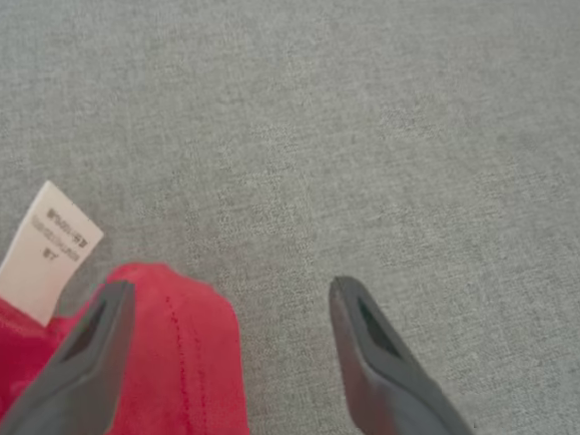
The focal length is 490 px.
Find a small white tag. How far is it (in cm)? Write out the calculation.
Location: (55, 240)
Edges: (16, 234), (74, 271)
Span in the image = √((74 − 16)² + (271 − 234)²) = 69 px
Actual span ≈ 2.4 cm
Depth = focal length × actual span / span in the image = 490 × 2.4 / 69 = 17.0 cm
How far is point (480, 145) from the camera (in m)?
0.20
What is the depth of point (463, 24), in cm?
22.1
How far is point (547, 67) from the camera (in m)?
0.22
